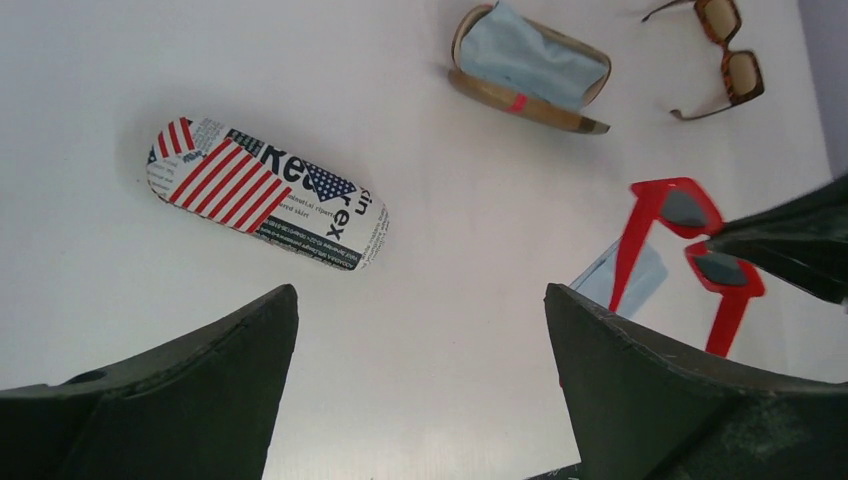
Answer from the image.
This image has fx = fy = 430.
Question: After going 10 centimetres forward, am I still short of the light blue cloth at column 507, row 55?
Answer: yes

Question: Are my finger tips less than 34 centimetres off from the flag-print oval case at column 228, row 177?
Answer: yes

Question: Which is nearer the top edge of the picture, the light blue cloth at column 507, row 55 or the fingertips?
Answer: the light blue cloth at column 507, row 55

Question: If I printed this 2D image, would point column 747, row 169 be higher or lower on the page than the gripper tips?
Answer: higher

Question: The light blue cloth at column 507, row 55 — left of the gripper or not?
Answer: no

